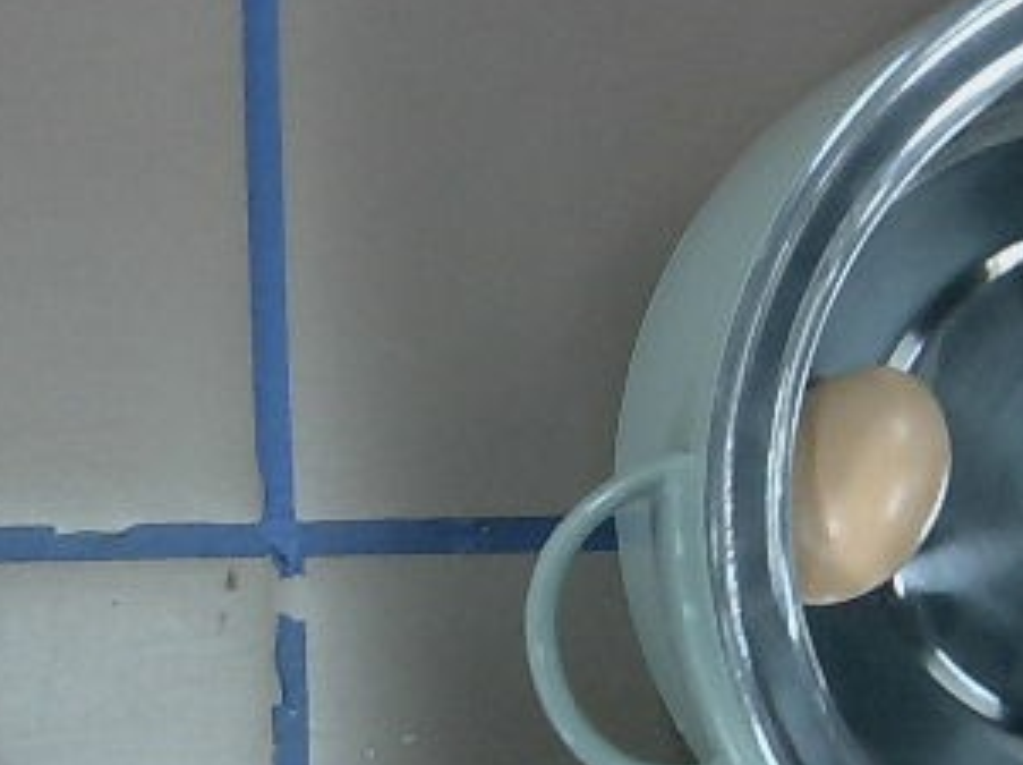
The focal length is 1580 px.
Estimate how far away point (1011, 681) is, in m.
0.40
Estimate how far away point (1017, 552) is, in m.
0.40
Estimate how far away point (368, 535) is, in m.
0.44
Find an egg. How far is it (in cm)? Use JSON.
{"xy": [868, 481], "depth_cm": 35.8}
